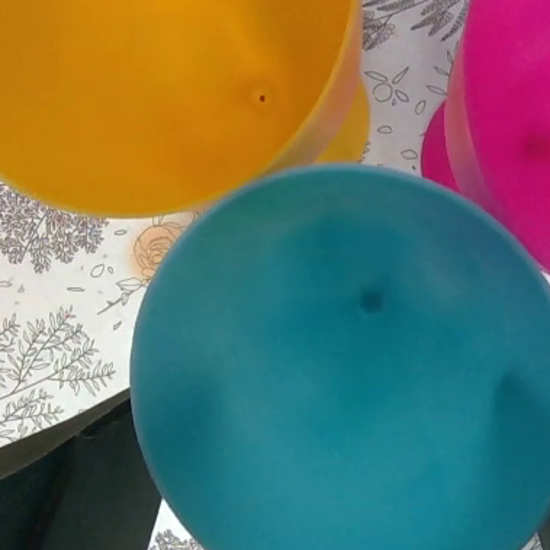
How far laterally do the gripper fingers have to travel to be aligned with the yellow bowl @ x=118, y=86?
[A] 61 mm to the right
[B] 61 mm to the left
B
How far ahead of your fingertips is the yellow bowl, counting only the way the gripper faces?
[A] 124 mm
[B] 61 mm
B
